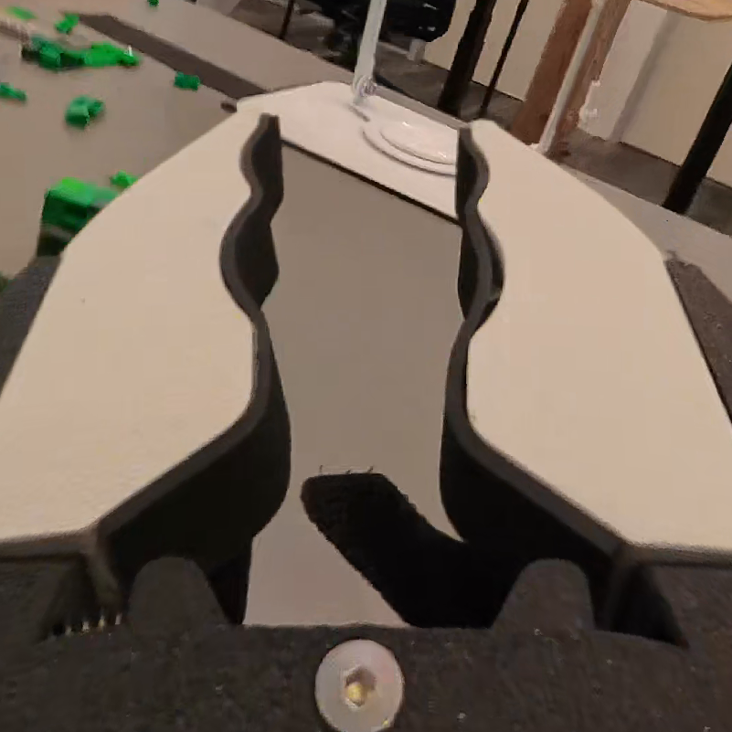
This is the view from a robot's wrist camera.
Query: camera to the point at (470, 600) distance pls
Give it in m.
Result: Roughly 0.215 m.
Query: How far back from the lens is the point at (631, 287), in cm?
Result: That's 8.9 cm.
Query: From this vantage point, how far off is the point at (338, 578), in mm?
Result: Around 209 mm.
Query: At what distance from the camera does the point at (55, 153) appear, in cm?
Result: The depth is 34.2 cm.
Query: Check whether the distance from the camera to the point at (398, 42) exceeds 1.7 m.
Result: Yep
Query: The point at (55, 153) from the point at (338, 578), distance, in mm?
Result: The distance is about 250 mm.
